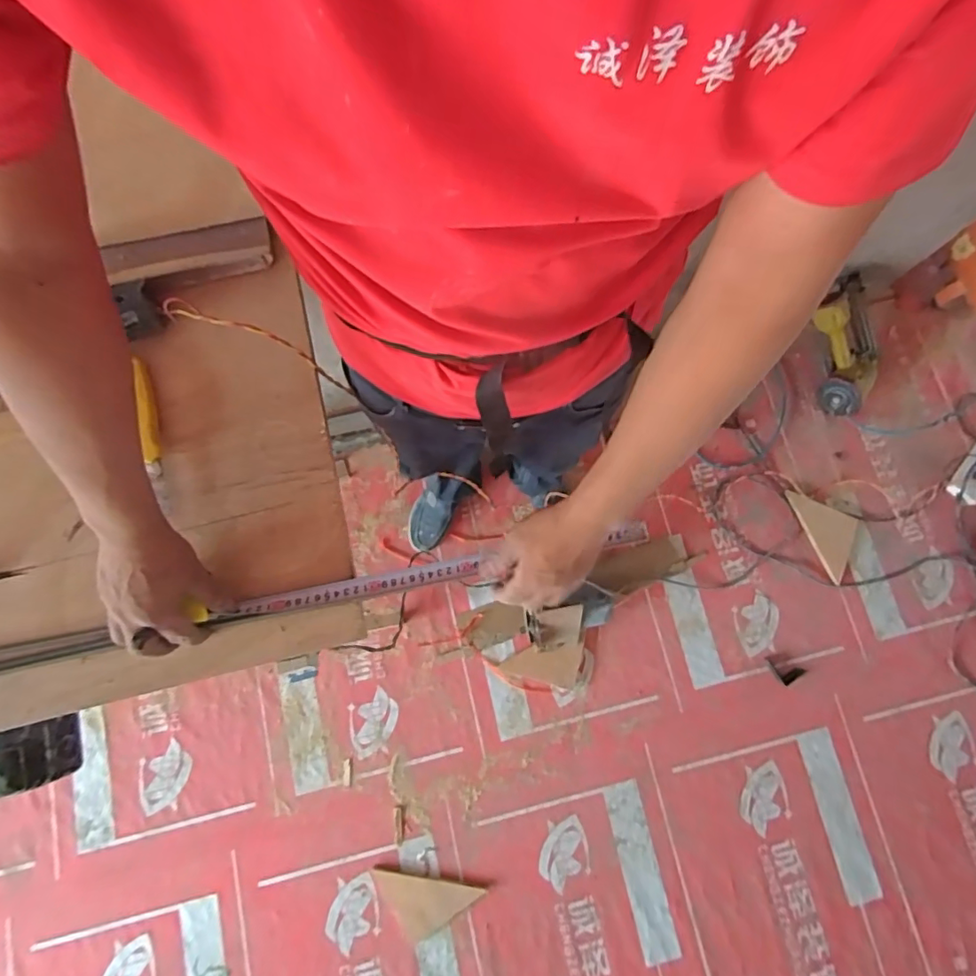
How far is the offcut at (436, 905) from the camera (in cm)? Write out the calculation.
Endpoints: (370, 874), (486, 894)
Real size ≈ 26.2 cm
Apparent size = sqrt((486 - 370)^2 + (894 - 874)^2) = 118 px
Focal length ≈ 540 px
Depth = focal length * real size / apparent size = 540 * 26.2 / 118 = 119.9 cm
